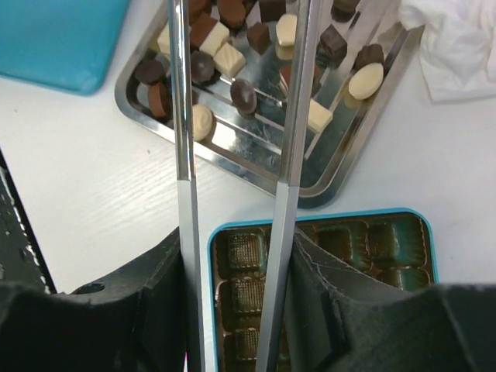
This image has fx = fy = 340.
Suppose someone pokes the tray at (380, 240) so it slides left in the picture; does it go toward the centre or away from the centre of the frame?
Toward the centre
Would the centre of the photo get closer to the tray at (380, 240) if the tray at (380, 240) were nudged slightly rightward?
No
